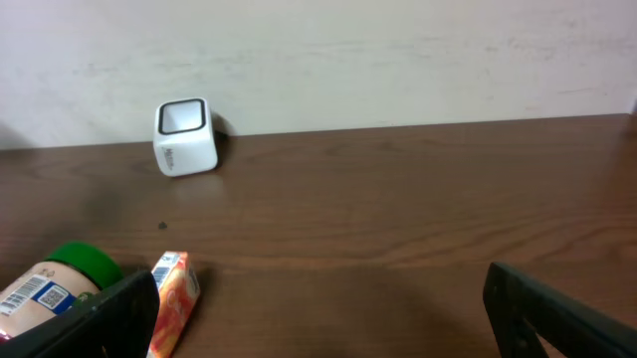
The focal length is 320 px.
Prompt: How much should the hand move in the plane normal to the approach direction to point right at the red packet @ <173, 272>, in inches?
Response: left: 4 in, down: 4 in

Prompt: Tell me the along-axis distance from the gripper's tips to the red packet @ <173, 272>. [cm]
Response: 13 cm

